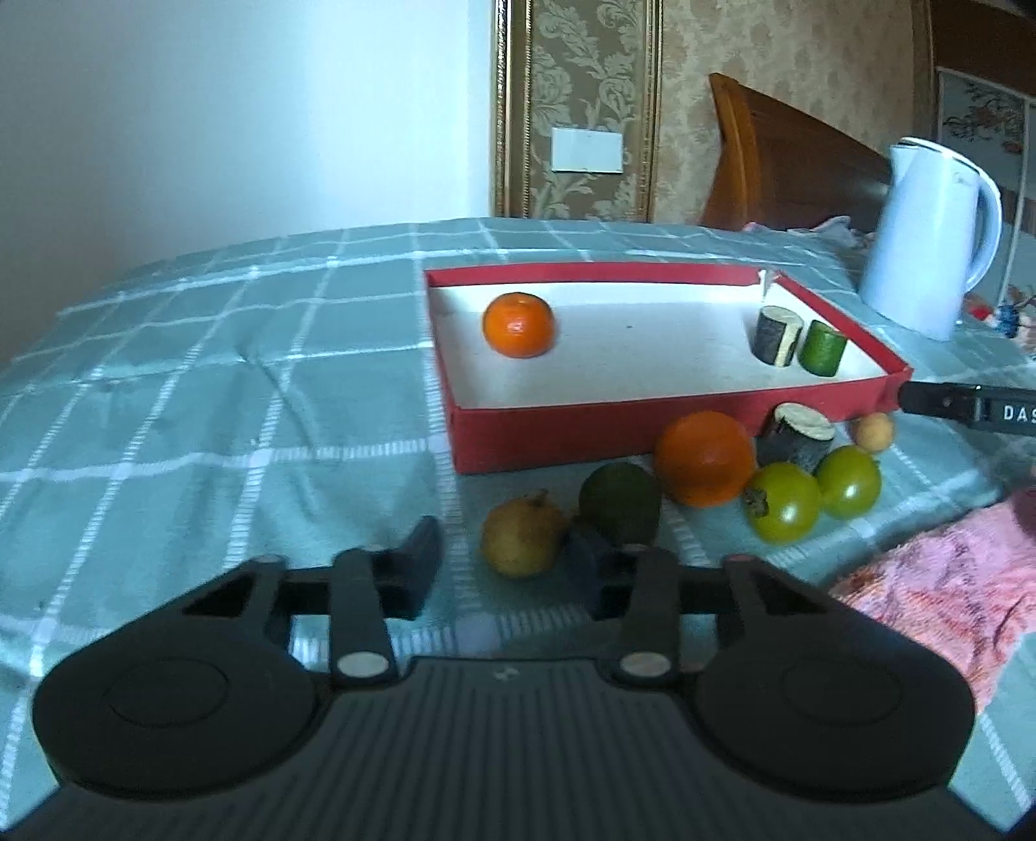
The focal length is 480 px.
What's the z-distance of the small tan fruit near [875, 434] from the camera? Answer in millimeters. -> 216 millimeters
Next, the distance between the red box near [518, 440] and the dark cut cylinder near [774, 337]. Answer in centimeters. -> 21.6 centimeters
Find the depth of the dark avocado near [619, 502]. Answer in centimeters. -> 16.4 centimeters
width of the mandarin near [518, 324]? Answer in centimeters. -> 4.6 centimeters
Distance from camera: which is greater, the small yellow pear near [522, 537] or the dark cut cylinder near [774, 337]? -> the dark cut cylinder
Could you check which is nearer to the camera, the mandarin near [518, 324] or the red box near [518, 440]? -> the red box
